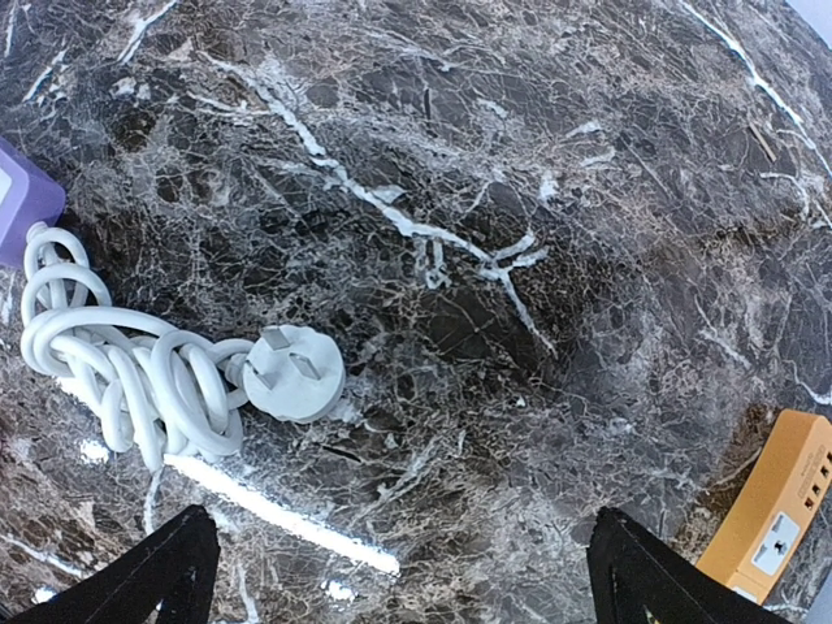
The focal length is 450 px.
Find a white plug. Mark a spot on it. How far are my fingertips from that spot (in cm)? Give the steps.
Where the fingertips would meet: at (405, 539), depth ≈ 9.4 cm
White plug: at (293, 373), depth ≈ 14.0 cm
Forward = object depth − fingertip depth = 14.0 − 9.4 = 4.6 cm
Right of the fingertips ≈ -3.6 cm
Down from the fingertips ≈ -3.2 cm
Total distance = √(forward² + right² + down²) = √(4.6² + (-3.6)² + (-3.2)²) = 6.7 cm
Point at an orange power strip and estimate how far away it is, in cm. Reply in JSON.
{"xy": [767, 514], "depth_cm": 17.3}
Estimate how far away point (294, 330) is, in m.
0.152
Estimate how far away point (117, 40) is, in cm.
18.3
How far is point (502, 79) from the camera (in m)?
0.198
